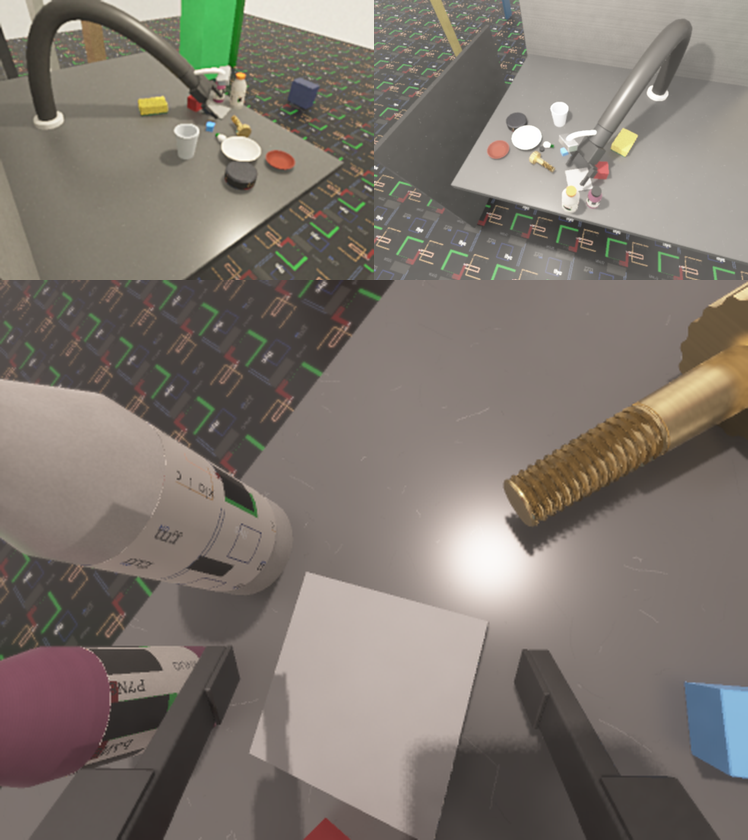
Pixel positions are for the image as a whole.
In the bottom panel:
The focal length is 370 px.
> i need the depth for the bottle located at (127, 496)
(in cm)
approx. 10.4 cm
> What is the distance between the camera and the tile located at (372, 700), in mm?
approx. 148 mm
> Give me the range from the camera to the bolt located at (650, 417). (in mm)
approx. 115 mm
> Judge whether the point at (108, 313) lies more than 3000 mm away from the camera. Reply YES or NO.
NO
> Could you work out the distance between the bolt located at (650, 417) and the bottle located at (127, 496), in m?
approx. 0.157 m
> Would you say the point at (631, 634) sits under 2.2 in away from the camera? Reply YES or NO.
NO
